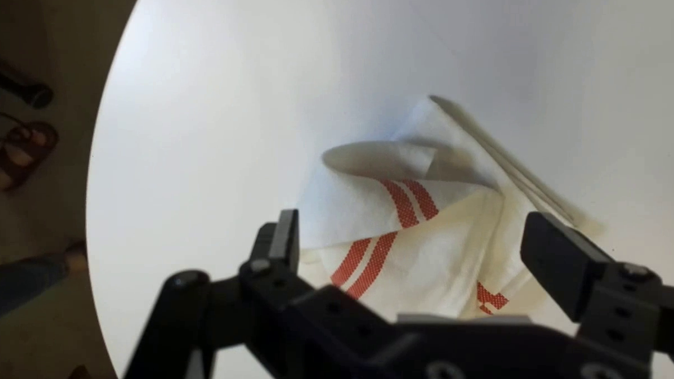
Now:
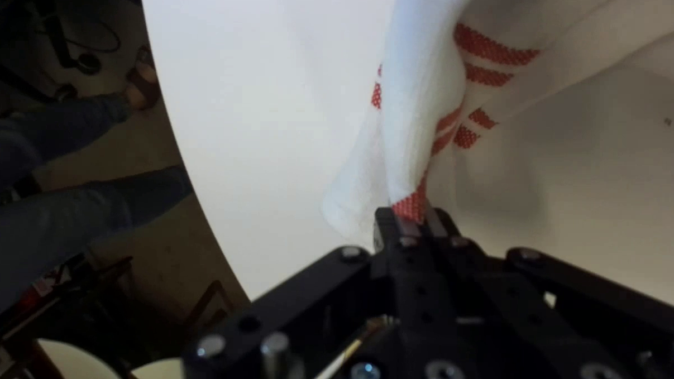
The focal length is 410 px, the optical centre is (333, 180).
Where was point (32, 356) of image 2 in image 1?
out of view
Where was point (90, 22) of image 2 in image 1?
out of view
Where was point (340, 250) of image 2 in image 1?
on the gripper
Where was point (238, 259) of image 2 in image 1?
out of view
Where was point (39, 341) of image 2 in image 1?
out of view
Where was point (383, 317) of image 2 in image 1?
on the gripper
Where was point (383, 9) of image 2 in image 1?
hidden
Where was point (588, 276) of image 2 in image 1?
on the gripper
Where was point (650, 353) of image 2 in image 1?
on the gripper
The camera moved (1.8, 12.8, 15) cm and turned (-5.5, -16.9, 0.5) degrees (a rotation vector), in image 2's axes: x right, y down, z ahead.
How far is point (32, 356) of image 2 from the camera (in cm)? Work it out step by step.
Same point in image 1: out of view, so can't triangulate
Depth ≈ 161.3 cm
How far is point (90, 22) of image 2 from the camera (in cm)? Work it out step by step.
Same point in image 1: out of view, so can't triangulate
Depth ≈ 131.3 cm
